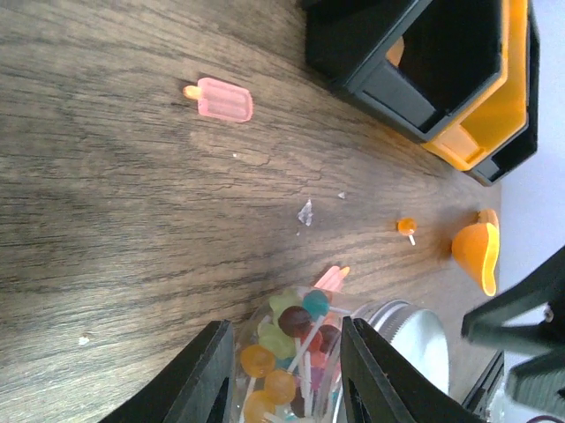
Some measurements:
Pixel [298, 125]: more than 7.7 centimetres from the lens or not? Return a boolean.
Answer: true
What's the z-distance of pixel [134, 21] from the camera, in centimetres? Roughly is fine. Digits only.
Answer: 12
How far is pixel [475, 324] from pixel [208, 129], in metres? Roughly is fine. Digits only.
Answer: 0.15
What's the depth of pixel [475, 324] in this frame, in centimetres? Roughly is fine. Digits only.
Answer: 17
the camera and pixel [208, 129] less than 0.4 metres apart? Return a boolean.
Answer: true
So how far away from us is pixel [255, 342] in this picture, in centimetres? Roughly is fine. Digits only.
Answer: 15
